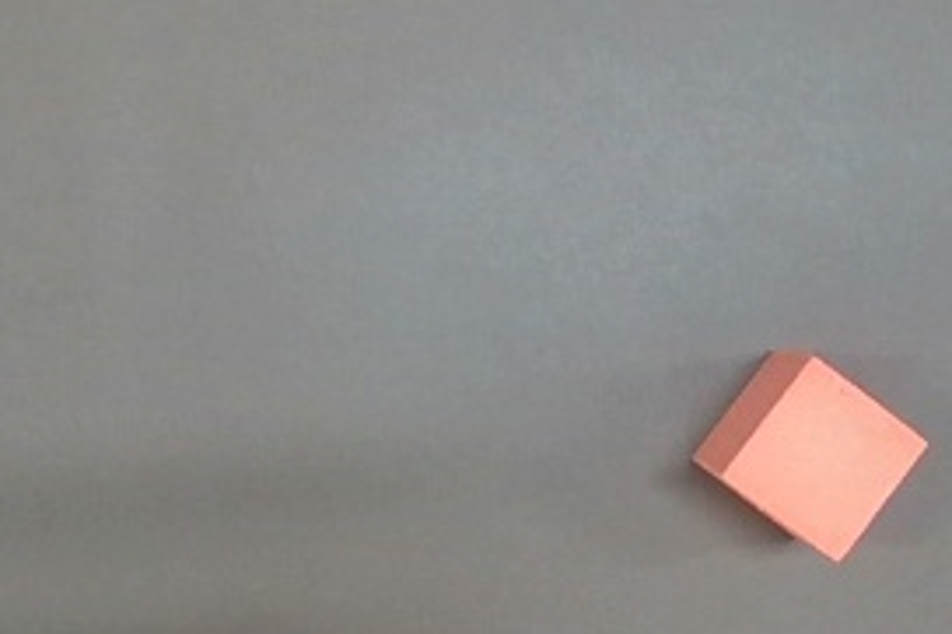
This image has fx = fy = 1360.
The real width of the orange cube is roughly 0.070 metres.
